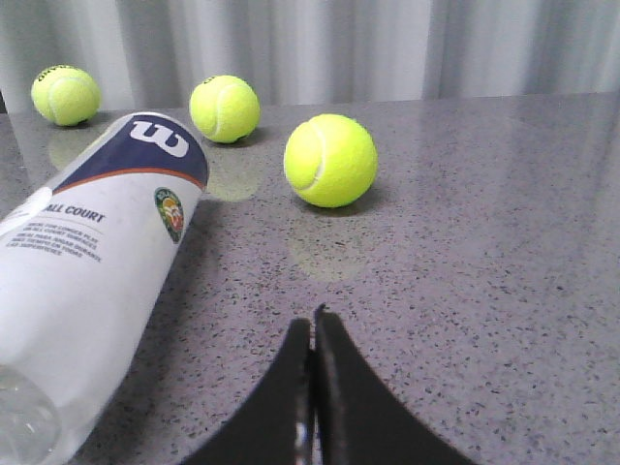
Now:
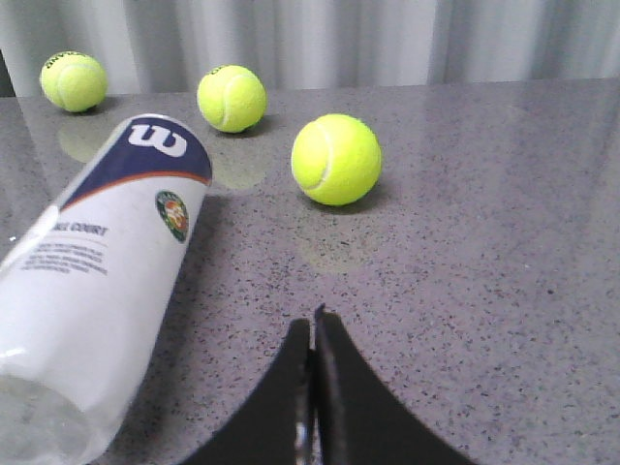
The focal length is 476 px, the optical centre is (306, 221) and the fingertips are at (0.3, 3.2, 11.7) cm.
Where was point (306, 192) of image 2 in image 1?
[299, 193]
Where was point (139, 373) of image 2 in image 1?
[122, 369]
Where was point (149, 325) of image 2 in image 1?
[137, 319]
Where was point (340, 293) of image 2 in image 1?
[335, 291]
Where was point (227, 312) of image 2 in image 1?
[212, 311]
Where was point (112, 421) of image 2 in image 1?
[88, 421]
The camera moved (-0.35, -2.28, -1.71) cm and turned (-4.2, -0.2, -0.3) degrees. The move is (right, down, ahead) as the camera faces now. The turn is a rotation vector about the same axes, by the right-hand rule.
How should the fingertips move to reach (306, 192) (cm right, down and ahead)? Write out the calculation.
Same point in image 1: (299, 193)
Lens distortion: small
Without the rotation = (299, 193) rotated by (4.2, 0.2, 0.3) degrees = (301, 158)
Shift in y = 158 − 192 = -34 px
Pixels from centre = 158 − 221 = -63 px
Depth = (focal length × move down − pixels from centre × move ahead) / shift = (476 × (-2.28) − (-63) × (-1.71)) / (-34) = (-1085.28 − 107.73) / (-34) = -1193.01 / (-34) = 35.1 cm
Right of the camera = (x − centre x) × depth / focal length = (306 − 306) × 35.1 / 476 = 0.0 cm
Down from the camera = (y − centre y) × depth / focal length = (192 − 221) × 35.1 / 476 = -2.1 cm
Offset = (right, down, depth) − fingertips = (0.0, -2.1, 35.1) − (0.3, 3.2, 11.7) = (-0.3, -5.3, 23.4) cm
Between the fingers? no
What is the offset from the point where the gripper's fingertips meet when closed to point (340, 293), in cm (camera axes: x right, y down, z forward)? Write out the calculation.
Same point in image 1: (335, 291)
Lens distortion: small
Without the rotation = (335, 291) rotated by (4.2, 0.2, 0.3) degrees = (336, 256)
Shift in y = 256 − 293 = -37 px
Pixels from centre = 256 − 221 = 35 px
Depth = (focal length × move down − pixels from centre × move ahead) / shift = (476 × (-2.28) − 35 × (-1.71)) / (-37) = (-1085.28 − (-59.85)) / (-37) = -1025.43 / (-37) = 27.7 cm
Right of the camera = (x − centre x) × depth / focal length = (340 − 306) × 27.7 / 476 = 2.0 cm
Down from the camera = (y − centre y) × depth / focal length = (293 − 221) × 27.7 / 476 = 4.2 cm
Offset = (right, down, depth) − fingertips = (2.0, 4.2, 27.7) − (0.3, 3.2, 11.7) = (1.7, 1.0, 16.0) cm
Between the fingers? no
